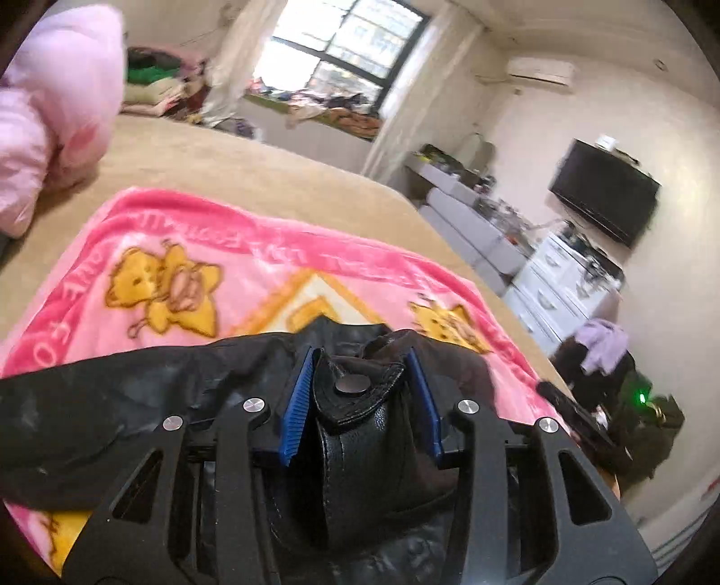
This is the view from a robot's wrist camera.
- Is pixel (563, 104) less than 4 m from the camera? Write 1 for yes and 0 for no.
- 1
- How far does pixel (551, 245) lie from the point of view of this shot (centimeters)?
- About 135.4 cm from the camera.
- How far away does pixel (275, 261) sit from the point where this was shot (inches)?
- Roughly 21.3 in.
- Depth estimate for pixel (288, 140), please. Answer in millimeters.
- That's 2397 mm.
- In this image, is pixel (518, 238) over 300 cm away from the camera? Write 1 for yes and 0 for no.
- 0
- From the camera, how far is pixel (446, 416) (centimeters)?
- I'd say 7.1 cm.
